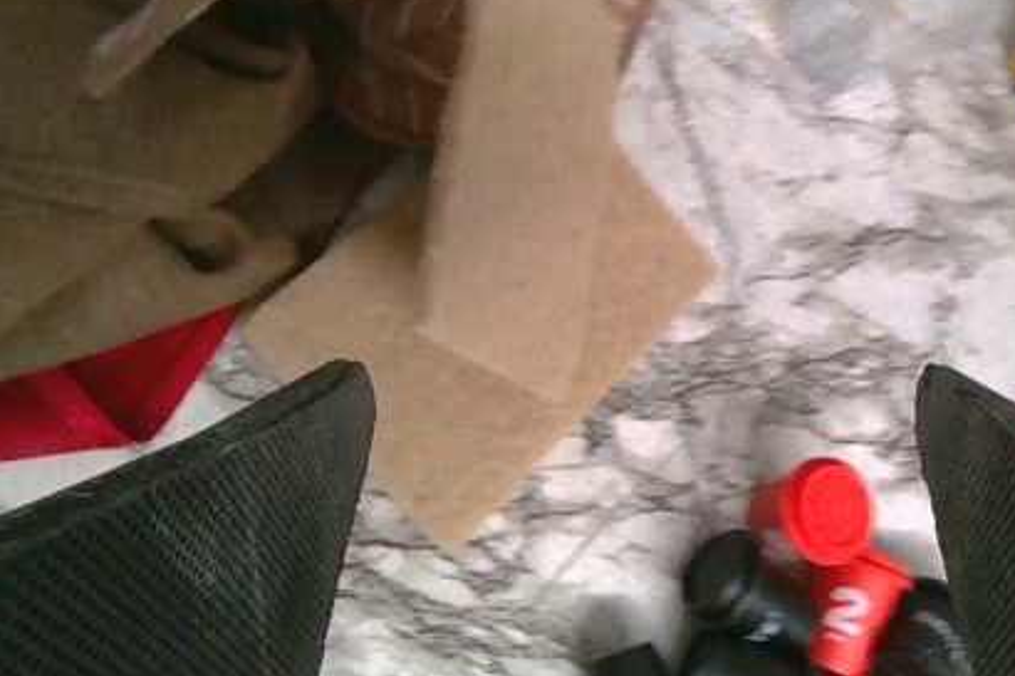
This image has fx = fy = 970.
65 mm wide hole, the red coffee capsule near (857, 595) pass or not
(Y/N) Y
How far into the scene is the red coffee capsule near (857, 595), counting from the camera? 0.339 m
